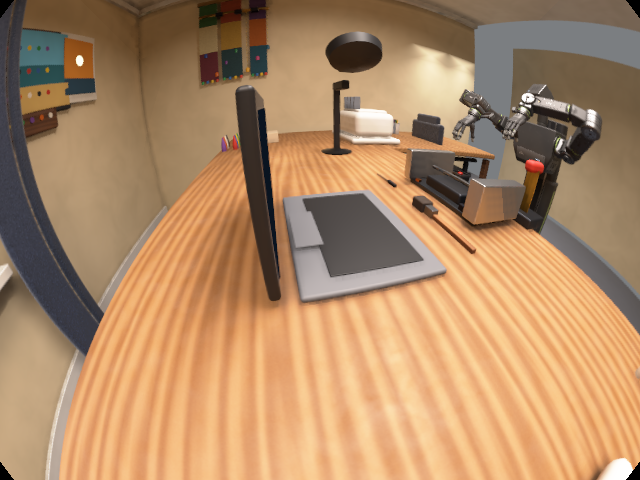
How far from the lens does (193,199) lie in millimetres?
805

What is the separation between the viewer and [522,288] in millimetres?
373

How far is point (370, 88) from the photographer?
7.548ft

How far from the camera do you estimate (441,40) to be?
1992 mm

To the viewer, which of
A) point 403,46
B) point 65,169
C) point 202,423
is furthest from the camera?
point 403,46

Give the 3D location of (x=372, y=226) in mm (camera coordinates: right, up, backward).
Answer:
(128, 33, -561)

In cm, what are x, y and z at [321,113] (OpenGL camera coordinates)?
(1.7, 142.6, -238.2)

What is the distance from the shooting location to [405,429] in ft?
0.665

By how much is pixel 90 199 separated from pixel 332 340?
78.77 inches

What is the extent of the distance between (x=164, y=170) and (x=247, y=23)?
1.935m

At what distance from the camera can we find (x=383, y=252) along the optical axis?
1.548 ft

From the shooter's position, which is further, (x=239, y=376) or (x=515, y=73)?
(x=515, y=73)

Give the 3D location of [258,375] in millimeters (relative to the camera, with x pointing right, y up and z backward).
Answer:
(-83, -184, -274)

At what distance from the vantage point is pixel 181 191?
2496mm

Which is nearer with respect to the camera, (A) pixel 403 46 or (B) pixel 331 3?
(B) pixel 331 3

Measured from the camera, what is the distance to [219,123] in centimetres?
219.8

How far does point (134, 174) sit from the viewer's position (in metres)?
1.810

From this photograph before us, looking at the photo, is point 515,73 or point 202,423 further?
point 515,73

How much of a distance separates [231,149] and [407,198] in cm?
144.3

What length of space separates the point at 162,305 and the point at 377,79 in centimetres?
291.8

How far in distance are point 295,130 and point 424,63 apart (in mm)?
1910

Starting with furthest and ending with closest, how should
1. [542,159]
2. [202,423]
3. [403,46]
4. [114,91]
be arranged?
[403,46]
[114,91]
[542,159]
[202,423]

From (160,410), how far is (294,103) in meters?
2.687
